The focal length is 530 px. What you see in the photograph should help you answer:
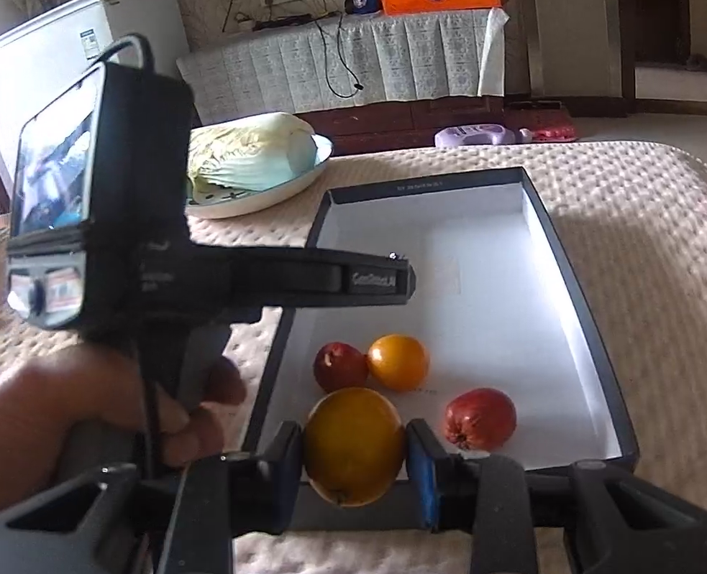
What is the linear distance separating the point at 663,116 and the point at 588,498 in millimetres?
2432

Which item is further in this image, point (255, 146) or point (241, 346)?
point (255, 146)

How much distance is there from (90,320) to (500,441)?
182 millimetres

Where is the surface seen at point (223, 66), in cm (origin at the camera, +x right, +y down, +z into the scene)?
(-48.3, -82.8, 184.0)

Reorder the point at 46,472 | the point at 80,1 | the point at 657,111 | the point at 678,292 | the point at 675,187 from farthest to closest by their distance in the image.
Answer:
1. the point at 657,111
2. the point at 80,1
3. the point at 675,187
4. the point at 678,292
5. the point at 46,472

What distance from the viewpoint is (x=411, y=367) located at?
0.281 meters

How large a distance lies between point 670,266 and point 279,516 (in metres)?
0.356

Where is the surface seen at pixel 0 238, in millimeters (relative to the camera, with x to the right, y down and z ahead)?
(-527, -76, 671)

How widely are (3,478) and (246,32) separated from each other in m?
2.318

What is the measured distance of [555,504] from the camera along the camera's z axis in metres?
0.084

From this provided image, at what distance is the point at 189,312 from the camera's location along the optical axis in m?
0.161

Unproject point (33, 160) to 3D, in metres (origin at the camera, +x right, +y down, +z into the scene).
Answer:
(-0.119, -0.048, 0.170)

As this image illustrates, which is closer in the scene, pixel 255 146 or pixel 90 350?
pixel 90 350

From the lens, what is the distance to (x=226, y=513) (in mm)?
73

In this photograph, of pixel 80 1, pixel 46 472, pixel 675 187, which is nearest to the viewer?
pixel 46 472

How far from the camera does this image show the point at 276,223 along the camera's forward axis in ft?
1.704

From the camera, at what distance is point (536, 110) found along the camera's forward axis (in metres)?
1.908

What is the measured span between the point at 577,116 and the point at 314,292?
2172mm

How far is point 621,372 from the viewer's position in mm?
276

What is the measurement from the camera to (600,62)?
1865 mm

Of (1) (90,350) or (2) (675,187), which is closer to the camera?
(1) (90,350)

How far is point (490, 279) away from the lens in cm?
37.2

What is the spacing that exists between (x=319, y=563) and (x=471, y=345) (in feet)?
0.530
